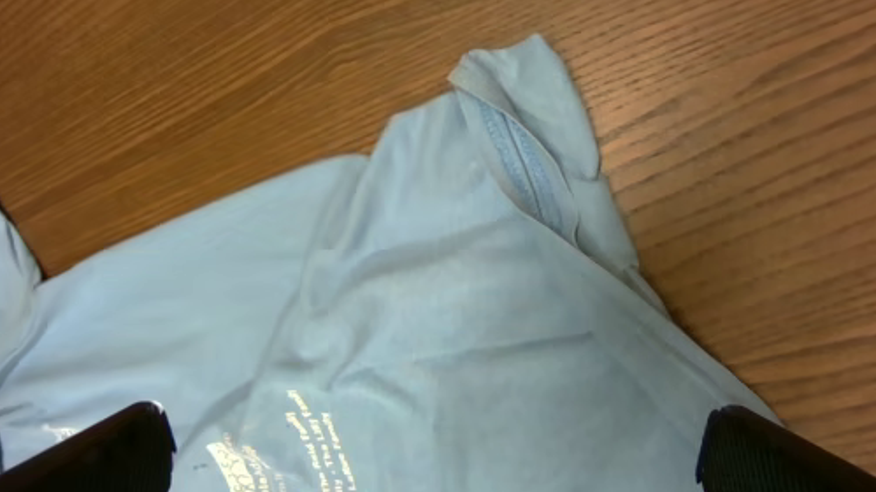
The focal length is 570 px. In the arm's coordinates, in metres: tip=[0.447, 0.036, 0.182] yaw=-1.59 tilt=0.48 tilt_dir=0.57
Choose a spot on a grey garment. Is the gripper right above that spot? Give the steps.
Grey garment: at (399, 341)
Going straight down, the gripper lands at: (545, 285)
Error right in the image ≈ -0.075 m
Error up in the image ≈ -0.032 m
Image right, in the arm's axes = (cos(yaw), sin(yaw)) = (cos(-1.59), sin(-1.59)) = (-0.019, -1.000)
Image up, in the arm's axes = (-sin(yaw), cos(yaw)) = (1.000, -0.019)
Move = error right · image right + error up · image up = -0.075 · (-0.019, -1.000) + (-0.032) · (1.000, -0.019) = (-0.031, 0.076) m
Goal = tip + move = (0.447, 0.036) + (-0.031, 0.076) = (0.416, 0.112) m
Distance to move = √((-0.031)² + 0.076²) = 0.082 m
Lined up (within 0.02 m)? 0.082 ≥ 0.02, so no
